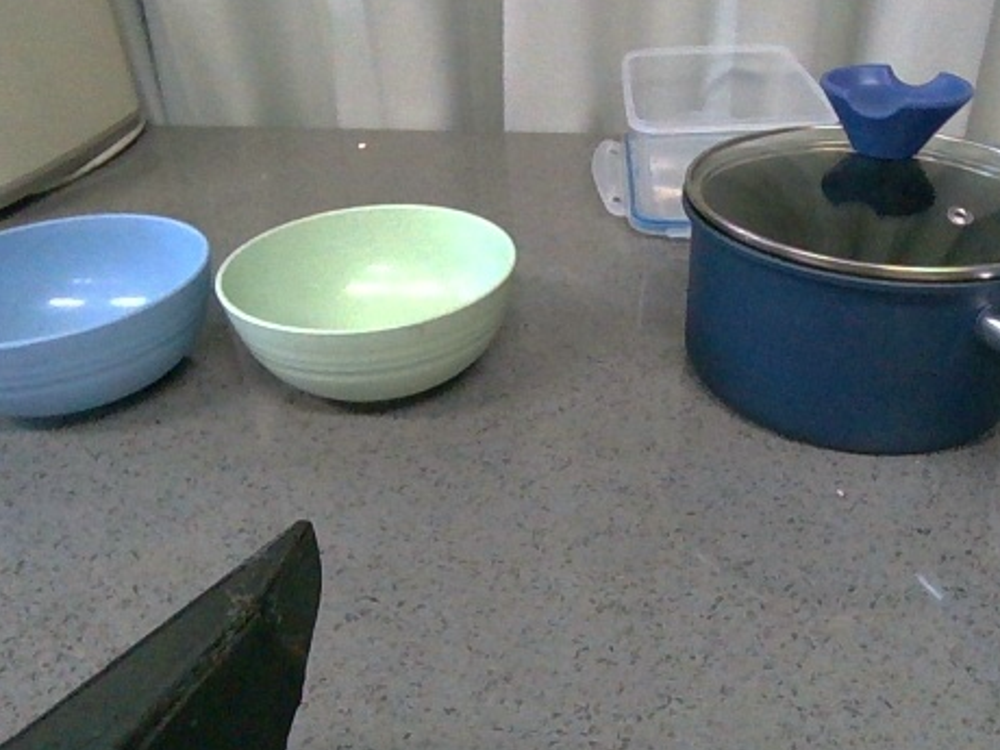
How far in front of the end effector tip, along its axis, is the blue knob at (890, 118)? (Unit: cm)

26.5

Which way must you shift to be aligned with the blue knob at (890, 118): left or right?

right

